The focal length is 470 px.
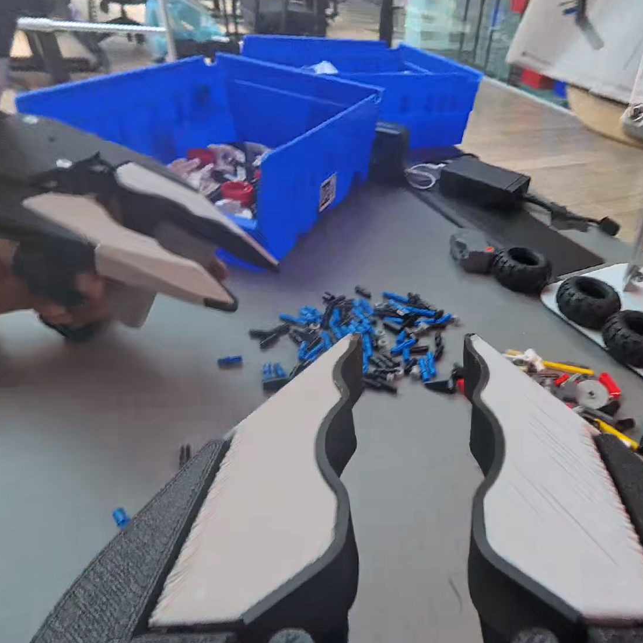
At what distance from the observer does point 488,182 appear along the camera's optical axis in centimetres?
57.7

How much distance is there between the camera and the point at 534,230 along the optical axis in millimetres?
539

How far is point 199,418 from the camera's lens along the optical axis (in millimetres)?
304

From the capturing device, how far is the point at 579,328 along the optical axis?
0.375 m

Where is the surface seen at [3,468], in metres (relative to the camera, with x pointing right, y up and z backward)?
(-0.161, -0.081, -0.278)

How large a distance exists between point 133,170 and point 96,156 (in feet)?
0.059

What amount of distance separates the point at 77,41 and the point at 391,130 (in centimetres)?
447.6

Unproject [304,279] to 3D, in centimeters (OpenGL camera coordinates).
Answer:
(-0.8, 3.3, -43.6)

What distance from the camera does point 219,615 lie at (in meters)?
0.062

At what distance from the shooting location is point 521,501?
7.1 centimetres

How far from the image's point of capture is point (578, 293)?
0.371 metres

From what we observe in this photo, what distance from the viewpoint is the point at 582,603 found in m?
0.053

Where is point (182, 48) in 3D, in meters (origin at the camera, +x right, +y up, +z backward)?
(-0.596, 1.258, -2.626)

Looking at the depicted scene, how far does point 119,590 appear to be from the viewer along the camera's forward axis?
0.068 m
